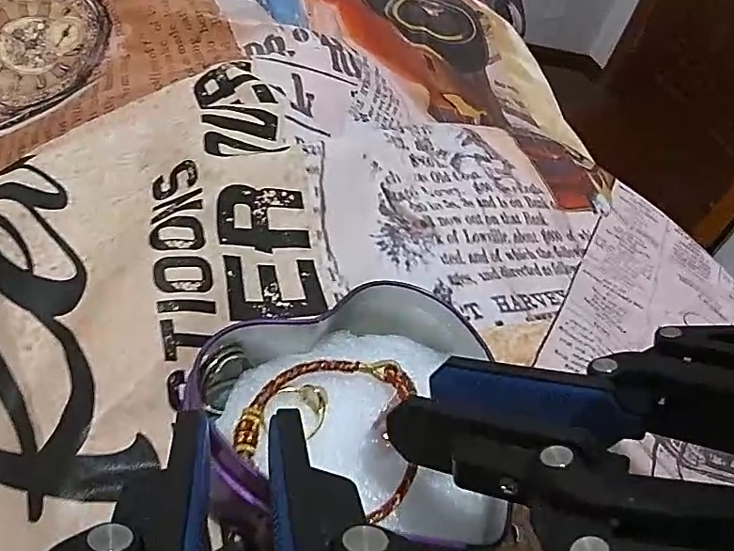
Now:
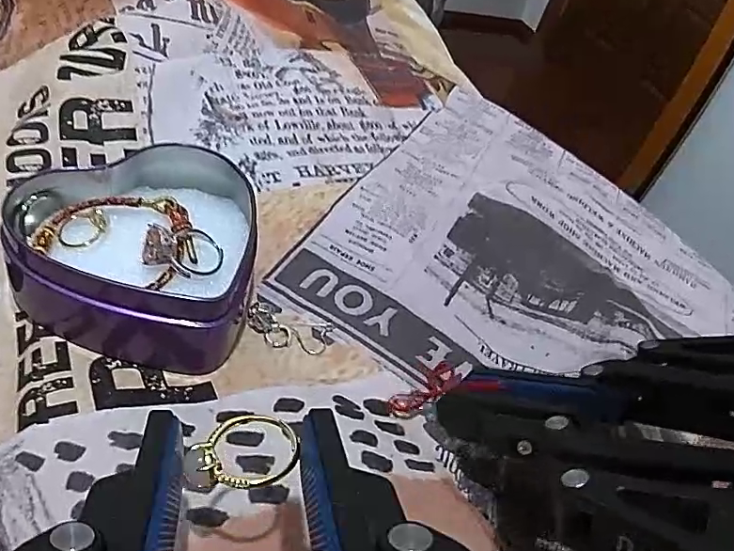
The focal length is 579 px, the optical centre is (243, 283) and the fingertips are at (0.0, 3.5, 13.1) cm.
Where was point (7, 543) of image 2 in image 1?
out of view
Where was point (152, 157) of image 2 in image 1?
[365, 300]
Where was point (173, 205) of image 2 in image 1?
[395, 371]
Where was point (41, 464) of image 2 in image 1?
out of view
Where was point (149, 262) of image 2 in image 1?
[382, 463]
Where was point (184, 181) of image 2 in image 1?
[392, 327]
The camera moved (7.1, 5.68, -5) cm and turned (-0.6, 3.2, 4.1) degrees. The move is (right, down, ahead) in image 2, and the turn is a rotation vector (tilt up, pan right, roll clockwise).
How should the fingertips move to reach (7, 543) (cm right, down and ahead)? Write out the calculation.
Match in image 1: out of view, so can't triangulate
Depth ~ 14.4 cm
Right of the camera ~ -6.8 cm
Down from the camera ~ 7.5 cm
Offset = (right, down, depth) - fingertips = (-6.8, 7.5, 14.4) - (0.0, 3.5, 13.1) = (-6.8, 4.0, 1.3) cm
Would closing now pinch that exact spot? no
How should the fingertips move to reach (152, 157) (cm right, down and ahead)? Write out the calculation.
Match in image 1: (365, 300)
Lens distortion: small
Without the rotation = (365, 300) rotated by (0.6, -3.2, -4.1) degrees = (332, 286)
Shift in x = 332 - 152 = 180 px
Pixels from centre = 332 - 243 = 89 px
Depth = (focal length * move right - pixels from centre * move ahead) / shift = (579 * 7.1 - 89 * (-5)) / 180 = (4110.9 - (-445)) / 180 = 4555.9 / 180 = 25.3 cm
Right of the camera ~ -4.1 cm
Down from the camera ~ -5.6 cm
Offset = (right, down, depth) - fingertips = (-4.1, -5.6, 25.3) - (0.0, 3.5, 13.1) = (-4.1, -9.1, 12.2) cm
Would closing now pinch that exact spot? no
